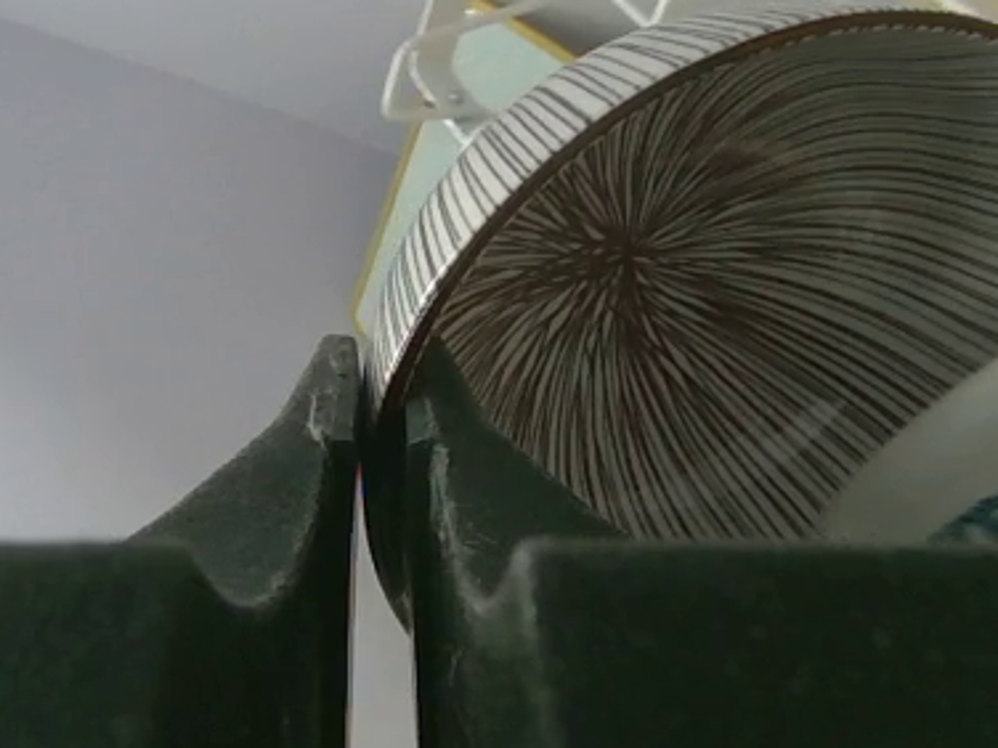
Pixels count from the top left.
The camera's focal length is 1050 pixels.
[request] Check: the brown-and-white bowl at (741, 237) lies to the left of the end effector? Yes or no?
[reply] no
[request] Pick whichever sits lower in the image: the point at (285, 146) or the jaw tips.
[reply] the jaw tips
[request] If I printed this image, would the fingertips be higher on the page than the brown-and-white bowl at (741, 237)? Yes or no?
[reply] no
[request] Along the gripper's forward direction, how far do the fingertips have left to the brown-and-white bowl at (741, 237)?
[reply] 3.4 centimetres
